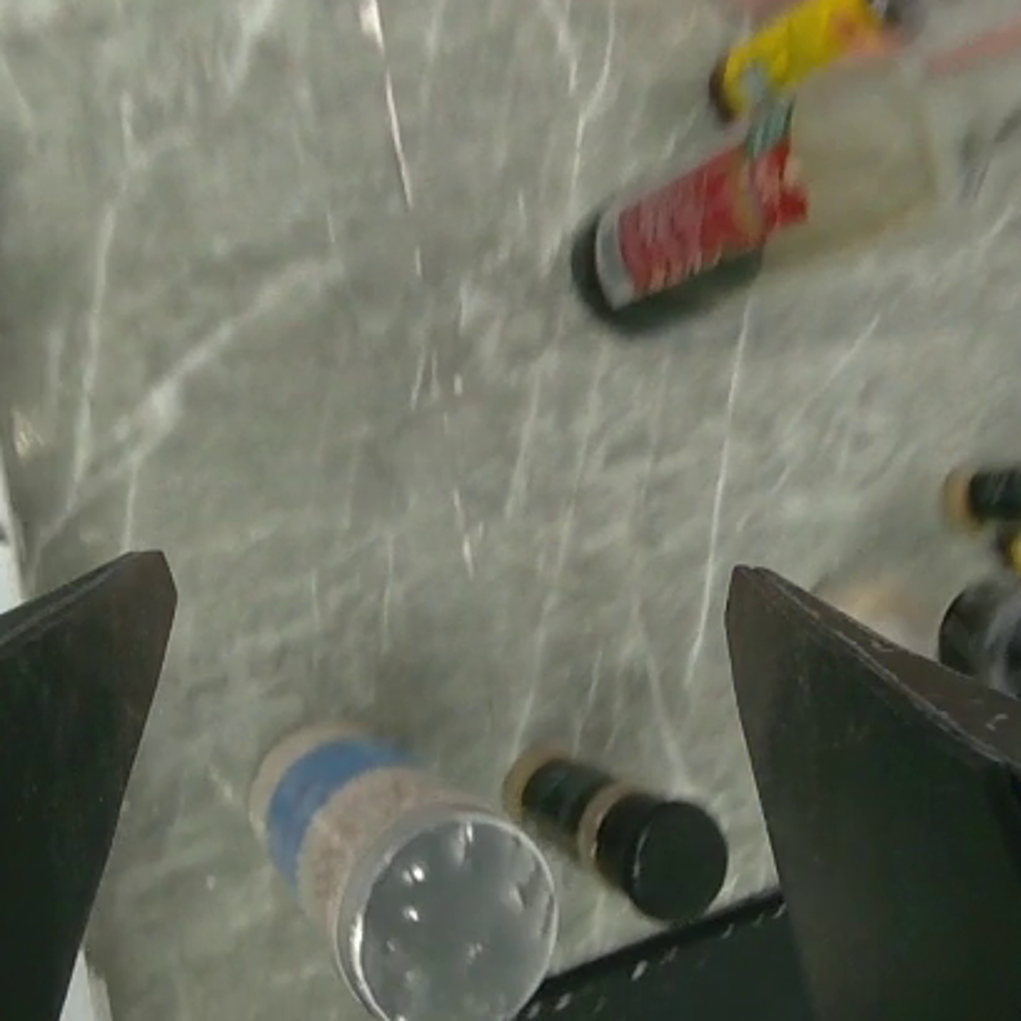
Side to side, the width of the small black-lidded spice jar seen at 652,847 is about 0.034 m.
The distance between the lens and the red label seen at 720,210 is 0.341 m.
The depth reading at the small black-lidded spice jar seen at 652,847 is 0.319 m.
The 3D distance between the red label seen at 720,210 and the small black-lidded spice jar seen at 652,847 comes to 0.217 m.
